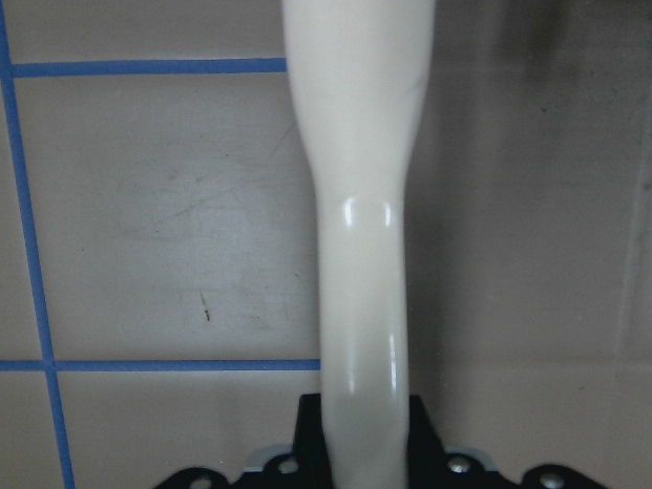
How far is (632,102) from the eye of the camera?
0.356 meters

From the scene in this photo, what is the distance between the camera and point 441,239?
1.257 feet

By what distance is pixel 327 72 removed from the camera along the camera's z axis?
0.128 metres

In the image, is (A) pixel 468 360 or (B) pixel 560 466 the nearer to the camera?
(B) pixel 560 466

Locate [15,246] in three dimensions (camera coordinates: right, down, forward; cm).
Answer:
(-25.1, 0.1, 39.4)

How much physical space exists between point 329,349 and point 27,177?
352mm

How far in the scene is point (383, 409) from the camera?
0.421 ft

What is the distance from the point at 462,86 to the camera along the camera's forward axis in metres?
0.358

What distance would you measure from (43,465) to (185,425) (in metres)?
0.140

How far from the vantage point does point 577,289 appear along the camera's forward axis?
0.388 m

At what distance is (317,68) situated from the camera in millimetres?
129

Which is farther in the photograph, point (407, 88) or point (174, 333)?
point (174, 333)

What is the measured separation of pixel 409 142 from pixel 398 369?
0.062 m

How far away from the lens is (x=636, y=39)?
347mm

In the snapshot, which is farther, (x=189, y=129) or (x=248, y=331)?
(x=248, y=331)

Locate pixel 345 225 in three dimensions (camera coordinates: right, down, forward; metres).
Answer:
(0.005, -0.005, 0.130)

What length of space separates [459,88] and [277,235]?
0.579 feet

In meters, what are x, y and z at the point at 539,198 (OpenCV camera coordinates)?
(0.165, -0.035, 0.374)

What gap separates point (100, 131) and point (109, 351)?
181 millimetres

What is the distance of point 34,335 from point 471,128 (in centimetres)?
39.4

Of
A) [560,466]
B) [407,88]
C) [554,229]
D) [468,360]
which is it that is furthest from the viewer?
[468,360]

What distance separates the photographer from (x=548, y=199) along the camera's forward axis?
374 millimetres

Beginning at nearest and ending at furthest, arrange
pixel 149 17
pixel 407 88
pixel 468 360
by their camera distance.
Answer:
1. pixel 407 88
2. pixel 149 17
3. pixel 468 360
